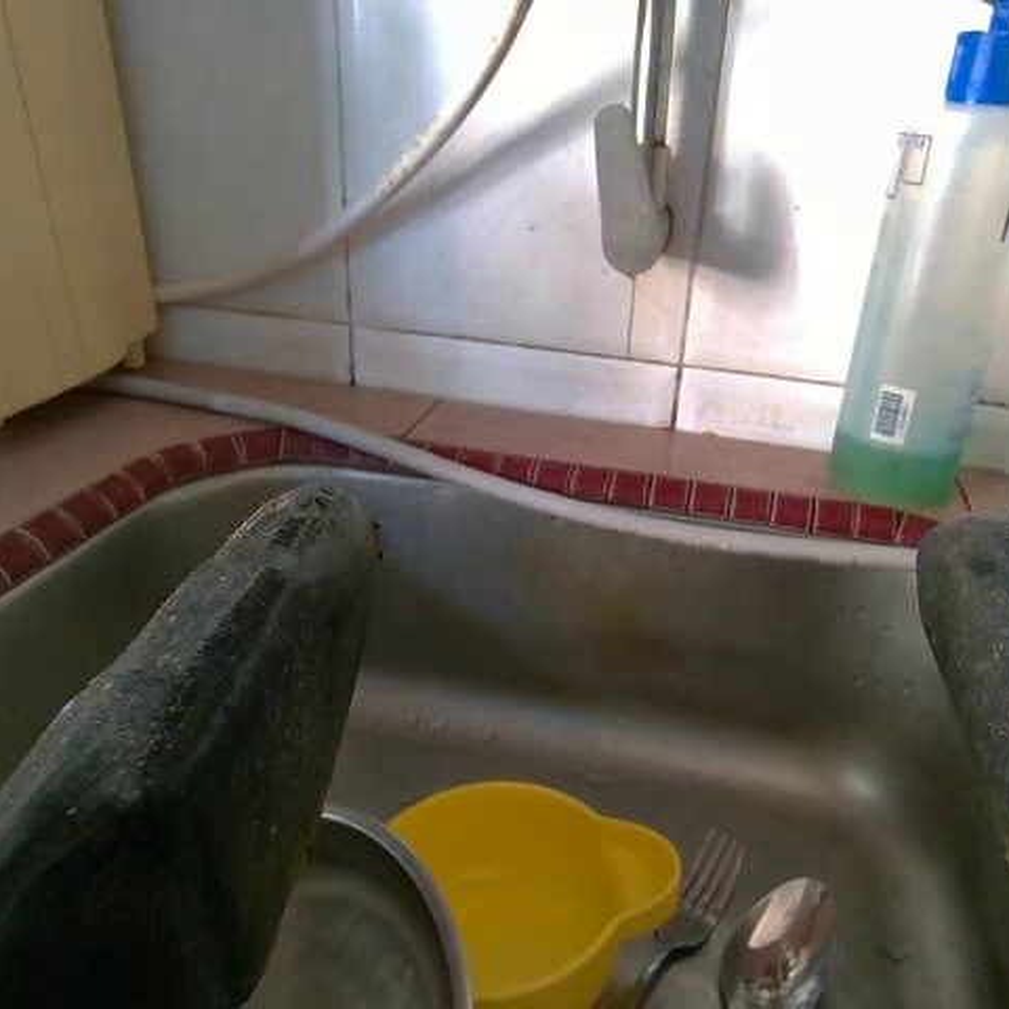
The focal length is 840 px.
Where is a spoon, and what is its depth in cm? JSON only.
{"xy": [780, 946], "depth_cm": 35.2}
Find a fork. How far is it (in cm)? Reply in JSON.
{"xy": [709, 877], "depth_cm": 38.5}
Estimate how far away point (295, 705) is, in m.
0.07
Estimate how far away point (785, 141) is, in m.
0.41
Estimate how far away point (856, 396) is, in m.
0.40
